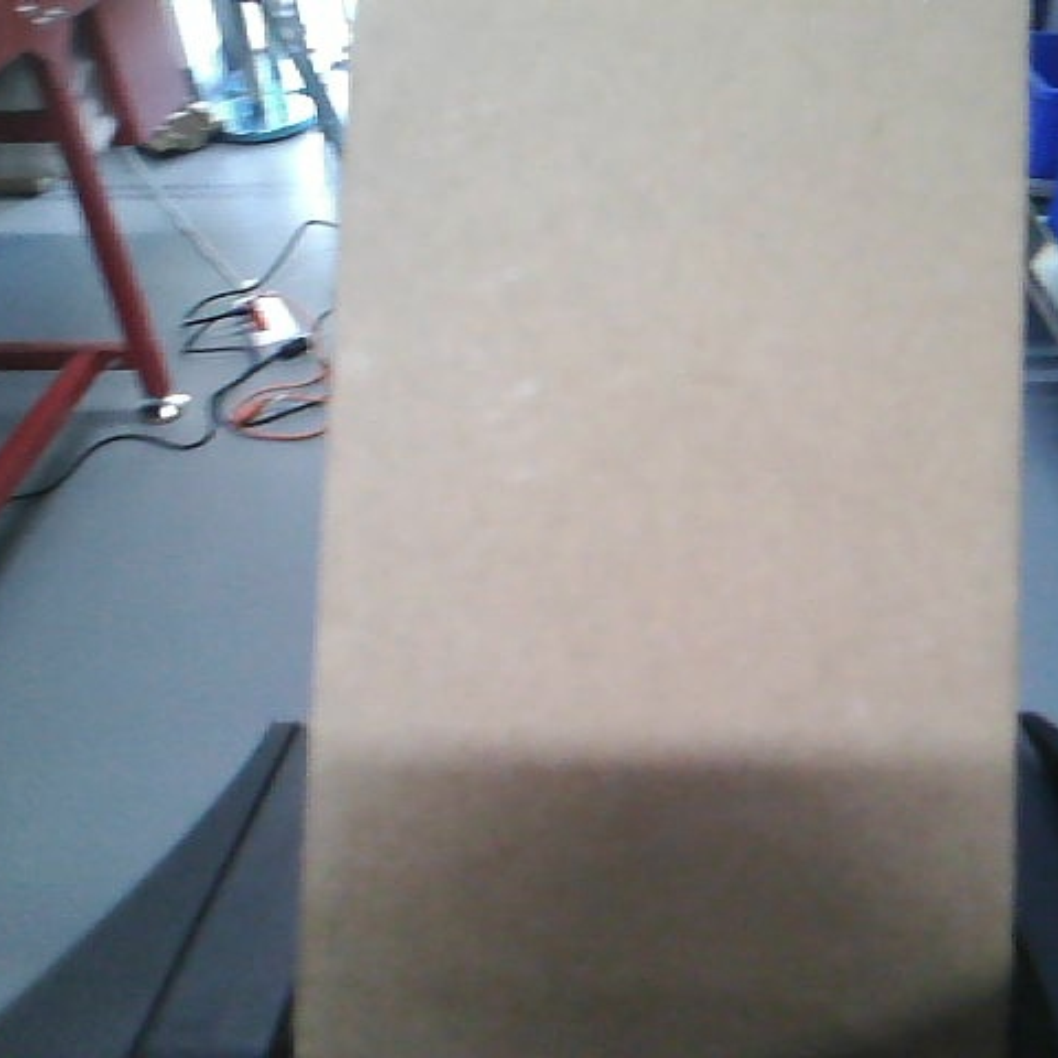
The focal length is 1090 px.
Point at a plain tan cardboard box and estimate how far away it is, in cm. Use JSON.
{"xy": [664, 508], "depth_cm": 7.7}
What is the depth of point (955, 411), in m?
0.078
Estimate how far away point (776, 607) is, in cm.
7.7
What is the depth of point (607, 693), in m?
0.076
